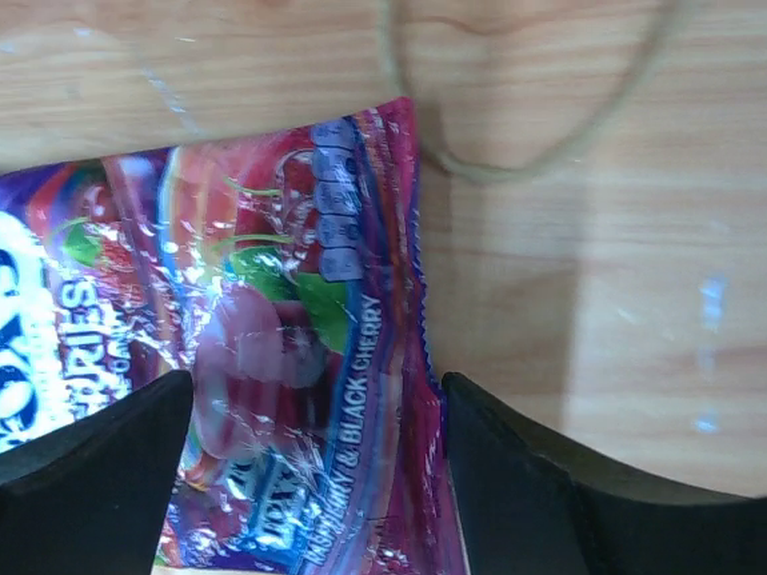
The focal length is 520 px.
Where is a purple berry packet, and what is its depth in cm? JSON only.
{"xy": [180, 334], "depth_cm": 14.5}
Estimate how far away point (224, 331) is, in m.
0.140
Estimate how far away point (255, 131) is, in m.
0.152
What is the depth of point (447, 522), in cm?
13.8
